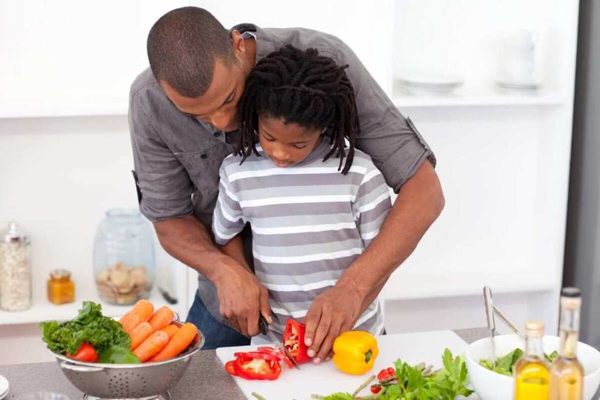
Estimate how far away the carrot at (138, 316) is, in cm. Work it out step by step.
Edges: (123, 329), (151, 303)
Actual size ≈ 7.3 cm
Size in the image = √((151 - 123)² + (329 - 303)²) = 38 px
Focal length ≈ 1810 px
Distance = focal length · actual size / size in the image = 1810 · 7.3 / 38 = 347.7 cm
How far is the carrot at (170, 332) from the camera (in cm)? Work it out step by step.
Edges: (166, 336), (178, 324)
Actual size ≈ 3.1 cm
Size in the image = √((178 - 166)² + (336 - 324)²) = 17 px
Distance = focal length · actual size / size in the image = 1810 · 3.1 / 17 = 330.1 cm
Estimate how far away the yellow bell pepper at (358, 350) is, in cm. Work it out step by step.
Edges: (332, 350), (378, 350)
Actual size ≈ 9.0 cm
Size in the image = 378 - 332 = 46 px
Distance = focal length · actual size / size in the image = 1810 · 9.0 / 46 = 354.1 cm
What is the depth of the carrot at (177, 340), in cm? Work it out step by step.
Edges: (192, 324), (158, 361)
Actual size ≈ 9.6 cm
Size in the image = √((192 - 158)² + (361 - 324)²) = 50 px
Distance = focal length · actual size / size in the image = 1810 · 9.6 / 50 = 347.5 cm
